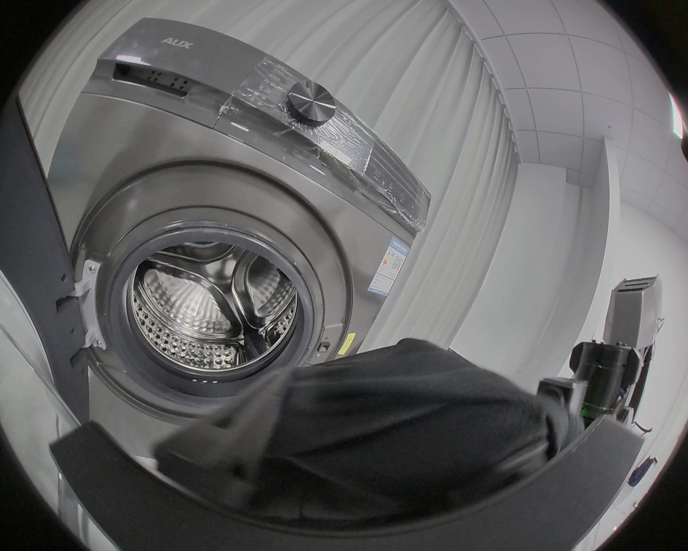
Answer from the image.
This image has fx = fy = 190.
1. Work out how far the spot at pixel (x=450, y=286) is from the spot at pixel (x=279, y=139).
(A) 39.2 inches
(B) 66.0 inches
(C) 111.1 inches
B
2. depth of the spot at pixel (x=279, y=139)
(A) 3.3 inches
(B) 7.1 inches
B
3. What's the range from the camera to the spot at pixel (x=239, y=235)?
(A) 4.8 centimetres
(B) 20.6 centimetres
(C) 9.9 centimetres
B
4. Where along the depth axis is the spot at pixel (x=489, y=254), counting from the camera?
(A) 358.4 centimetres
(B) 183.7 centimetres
B
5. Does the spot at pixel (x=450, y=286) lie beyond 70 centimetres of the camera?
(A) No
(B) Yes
B
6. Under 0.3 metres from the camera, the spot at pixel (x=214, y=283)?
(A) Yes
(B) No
B
